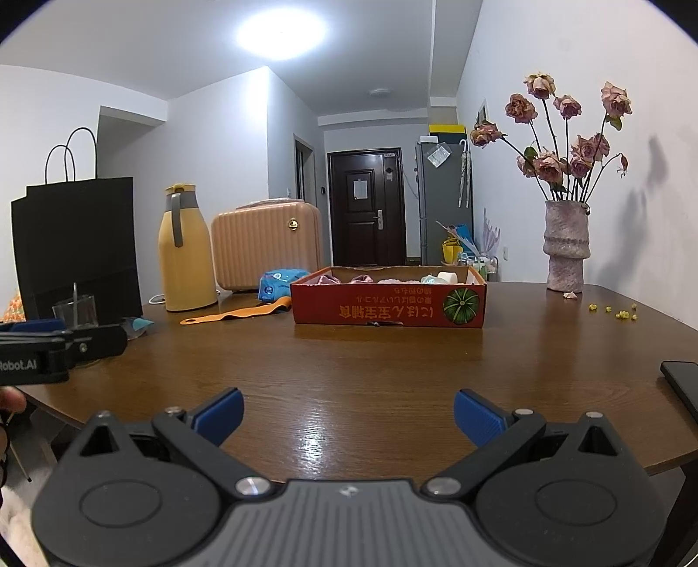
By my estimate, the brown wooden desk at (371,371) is 0.37 m from the camera.
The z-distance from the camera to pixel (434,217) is 3.16 m.
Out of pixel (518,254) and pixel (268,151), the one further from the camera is pixel (268,151).
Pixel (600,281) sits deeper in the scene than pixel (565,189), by 0.17 m.
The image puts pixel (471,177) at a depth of 2.91 m.
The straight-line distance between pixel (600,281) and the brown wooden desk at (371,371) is 0.92 m.
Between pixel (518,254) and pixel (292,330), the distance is 1.65 m.
